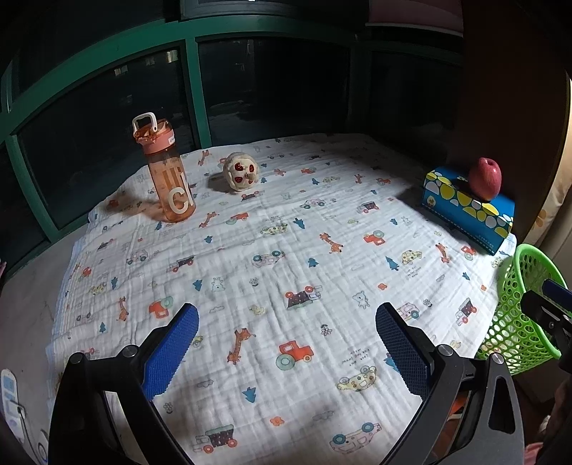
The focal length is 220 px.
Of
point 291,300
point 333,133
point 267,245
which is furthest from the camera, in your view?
point 333,133

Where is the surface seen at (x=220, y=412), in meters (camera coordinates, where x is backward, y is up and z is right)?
(-0.184, -0.190, -0.073)

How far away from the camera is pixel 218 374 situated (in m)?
0.22

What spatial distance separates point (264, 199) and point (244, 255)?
16.8 centimetres

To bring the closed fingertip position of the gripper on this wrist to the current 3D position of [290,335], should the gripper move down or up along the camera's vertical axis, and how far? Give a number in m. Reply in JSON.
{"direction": "down", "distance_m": 0.080}

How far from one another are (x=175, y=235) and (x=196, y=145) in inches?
12.74

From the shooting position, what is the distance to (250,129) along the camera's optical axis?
64.3 centimetres

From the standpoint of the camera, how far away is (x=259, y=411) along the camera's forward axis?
0.616 feet

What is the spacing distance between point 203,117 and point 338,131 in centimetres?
54.5

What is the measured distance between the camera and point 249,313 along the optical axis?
28.1 centimetres

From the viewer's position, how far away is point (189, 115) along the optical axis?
20.00 inches

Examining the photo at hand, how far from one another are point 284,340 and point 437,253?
310 millimetres

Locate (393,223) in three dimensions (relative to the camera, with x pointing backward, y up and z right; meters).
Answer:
(-0.399, 0.039, 0.216)

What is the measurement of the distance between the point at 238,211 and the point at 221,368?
1.017ft

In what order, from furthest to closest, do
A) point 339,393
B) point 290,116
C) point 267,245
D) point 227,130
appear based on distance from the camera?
1. point 290,116
2. point 227,130
3. point 267,245
4. point 339,393

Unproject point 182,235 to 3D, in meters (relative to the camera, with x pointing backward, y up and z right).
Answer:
(-0.399, 0.015, -0.202)

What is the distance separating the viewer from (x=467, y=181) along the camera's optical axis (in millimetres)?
360

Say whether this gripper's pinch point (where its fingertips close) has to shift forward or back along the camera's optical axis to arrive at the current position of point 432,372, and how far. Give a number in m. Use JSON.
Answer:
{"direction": "back", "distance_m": 0.073}

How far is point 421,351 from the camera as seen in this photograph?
66 mm

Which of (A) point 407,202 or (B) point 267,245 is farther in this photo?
(A) point 407,202

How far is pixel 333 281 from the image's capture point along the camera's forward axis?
1.027ft

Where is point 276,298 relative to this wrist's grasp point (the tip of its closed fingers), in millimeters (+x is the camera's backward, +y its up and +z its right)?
(-167, -41, -11)

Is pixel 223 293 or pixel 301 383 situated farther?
pixel 223 293

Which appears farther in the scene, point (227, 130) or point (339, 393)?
point (227, 130)

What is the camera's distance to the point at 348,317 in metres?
0.27

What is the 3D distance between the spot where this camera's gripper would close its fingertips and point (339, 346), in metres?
0.16

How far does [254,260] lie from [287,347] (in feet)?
0.50
